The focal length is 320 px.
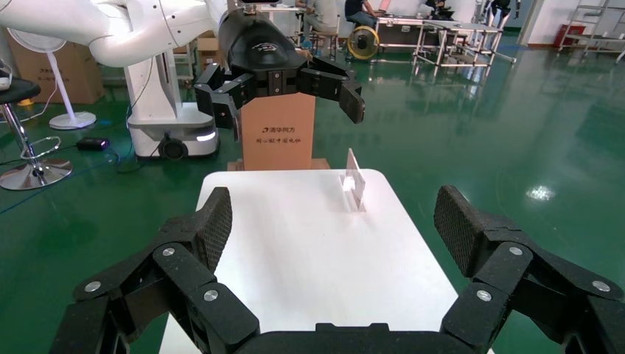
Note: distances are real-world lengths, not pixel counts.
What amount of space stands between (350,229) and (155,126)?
7.112 ft

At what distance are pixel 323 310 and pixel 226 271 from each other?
9.53 inches

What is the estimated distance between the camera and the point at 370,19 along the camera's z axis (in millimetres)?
4886

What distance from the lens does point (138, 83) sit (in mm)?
2323

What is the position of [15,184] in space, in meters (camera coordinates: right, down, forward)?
(-2.092, 0.024, 2.224)

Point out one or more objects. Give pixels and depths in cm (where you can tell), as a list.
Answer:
- orange-brown printed carton (279, 140)
- small clear stand (356, 181)
- table (295, 251): 78.4 cm

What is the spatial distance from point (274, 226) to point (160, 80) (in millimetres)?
2000

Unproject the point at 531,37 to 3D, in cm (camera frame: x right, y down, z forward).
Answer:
(414.4, -272.2, 607.3)

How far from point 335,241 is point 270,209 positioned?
0.221m

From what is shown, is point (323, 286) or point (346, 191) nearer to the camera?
point (323, 286)

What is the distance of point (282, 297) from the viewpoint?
2.207 ft

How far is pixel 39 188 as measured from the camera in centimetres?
225.8

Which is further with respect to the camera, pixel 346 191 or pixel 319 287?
pixel 346 191

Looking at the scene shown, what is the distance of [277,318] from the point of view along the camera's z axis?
0.633 metres

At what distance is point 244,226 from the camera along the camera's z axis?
2.830 feet

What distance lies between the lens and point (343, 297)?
0.672 m

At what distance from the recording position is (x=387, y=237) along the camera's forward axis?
822mm
